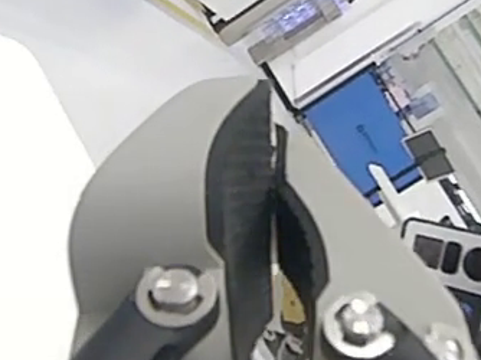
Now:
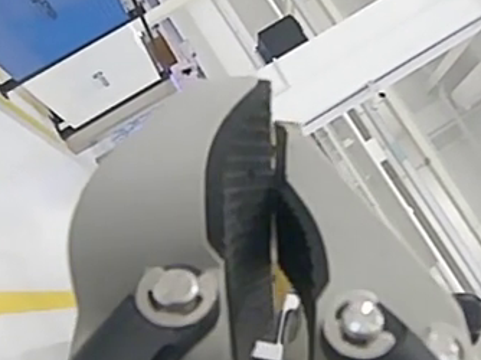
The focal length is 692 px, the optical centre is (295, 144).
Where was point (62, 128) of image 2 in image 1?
[215, 22]
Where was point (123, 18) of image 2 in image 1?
out of view
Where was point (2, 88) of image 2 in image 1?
out of view
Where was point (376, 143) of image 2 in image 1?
out of view
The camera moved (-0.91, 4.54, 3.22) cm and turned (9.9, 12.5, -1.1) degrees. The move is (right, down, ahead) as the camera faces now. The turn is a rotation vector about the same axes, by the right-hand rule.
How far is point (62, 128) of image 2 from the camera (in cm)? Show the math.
In image 1: (215, 22)
Lens distortion: small
Without the rotation = (215, 22) rotated by (-9.9, -12.5, 1.1) degrees = (59, 137)
Parallax in y = 137 - 128 = 9 px, too small to triangulate
Depth by eye ≈ 565.0 cm
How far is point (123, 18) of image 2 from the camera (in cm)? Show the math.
In image 1: out of view, so can't triangulate
Depth by eye ≈ 482.4 cm
